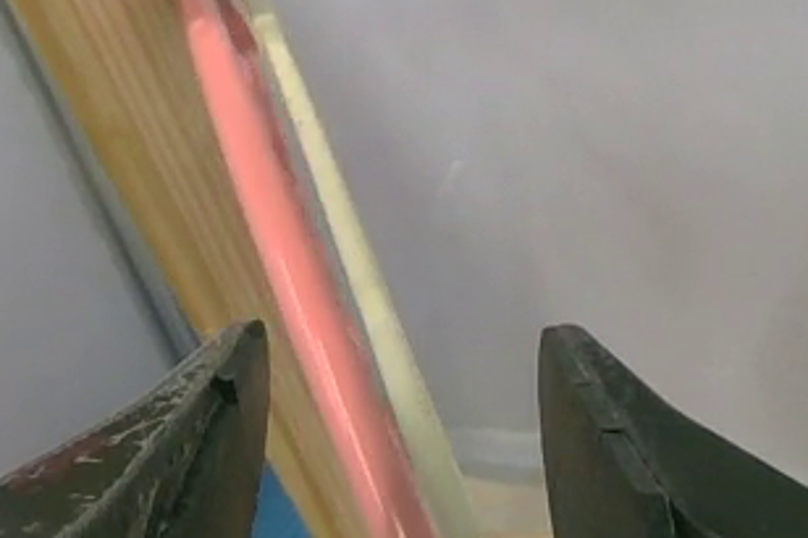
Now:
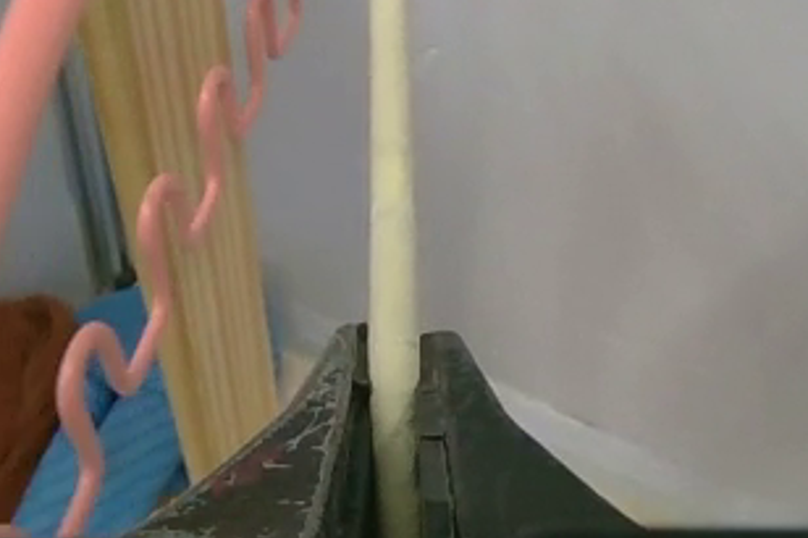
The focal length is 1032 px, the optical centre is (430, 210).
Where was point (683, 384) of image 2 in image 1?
[781, 392]
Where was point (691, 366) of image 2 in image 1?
[782, 373]
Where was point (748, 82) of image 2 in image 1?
[742, 105]
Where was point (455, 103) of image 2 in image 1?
[490, 202]
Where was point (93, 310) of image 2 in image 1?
hidden
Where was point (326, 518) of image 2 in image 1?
on the gripper
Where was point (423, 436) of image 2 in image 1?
on the gripper
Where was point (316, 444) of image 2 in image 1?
on the gripper
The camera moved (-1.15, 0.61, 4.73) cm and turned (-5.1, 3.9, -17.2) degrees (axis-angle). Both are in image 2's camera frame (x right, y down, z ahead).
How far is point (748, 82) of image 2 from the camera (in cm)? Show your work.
In image 1: (742, 105)
Lens distortion: small
Without the rotation = (742, 105) rotated by (5.1, -3.9, 17.2) degrees = (701, 102)
Shift in x = 701 - 748 = -47 px
Pixels from centre = 701 - 430 = 271 px
Depth = (focal length * move right - pixels from centre * move ahead) / shift = (1032 * (-1.15) - 271 * 4.73) / (-47) = (-1186.8 - 1281.83) / (-47) = -2468.63 / (-47) = 52.5 cm
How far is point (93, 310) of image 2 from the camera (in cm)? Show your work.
In image 1: hidden, so can't triangulate
Estimated depth: about 73.7 cm
